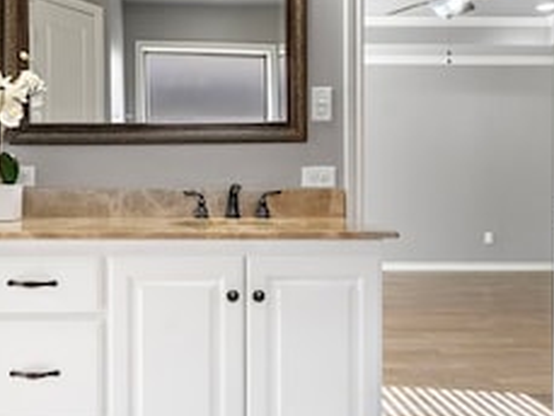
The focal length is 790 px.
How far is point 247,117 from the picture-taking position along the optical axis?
278cm

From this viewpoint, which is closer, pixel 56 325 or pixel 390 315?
pixel 56 325

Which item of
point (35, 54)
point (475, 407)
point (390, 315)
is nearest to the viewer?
point (35, 54)

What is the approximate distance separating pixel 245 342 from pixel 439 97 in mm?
6025

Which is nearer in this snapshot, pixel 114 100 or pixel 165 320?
pixel 165 320

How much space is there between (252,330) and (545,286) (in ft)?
17.7

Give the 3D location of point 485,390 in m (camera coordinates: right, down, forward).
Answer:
(0.97, 0.86, 3.89)

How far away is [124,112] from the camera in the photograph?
2739 millimetres

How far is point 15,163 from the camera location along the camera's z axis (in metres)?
2.55

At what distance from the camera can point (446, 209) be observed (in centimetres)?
785

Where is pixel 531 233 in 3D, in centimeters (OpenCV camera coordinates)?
(242, 23, 792)

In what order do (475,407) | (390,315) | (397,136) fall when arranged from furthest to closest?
(397,136), (390,315), (475,407)

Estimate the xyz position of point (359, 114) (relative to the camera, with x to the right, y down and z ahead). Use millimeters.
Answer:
(285, -336, 2841)

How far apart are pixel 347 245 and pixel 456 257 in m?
5.88

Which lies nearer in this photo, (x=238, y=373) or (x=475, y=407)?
(x=238, y=373)

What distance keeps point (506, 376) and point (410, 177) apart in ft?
12.5

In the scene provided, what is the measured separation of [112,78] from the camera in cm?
273

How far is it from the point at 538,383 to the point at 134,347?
255cm

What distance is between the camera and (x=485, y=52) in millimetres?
7825

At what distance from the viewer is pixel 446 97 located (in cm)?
780

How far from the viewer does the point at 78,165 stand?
2751 millimetres

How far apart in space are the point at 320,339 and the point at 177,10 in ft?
4.15

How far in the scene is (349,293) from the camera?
2204 millimetres
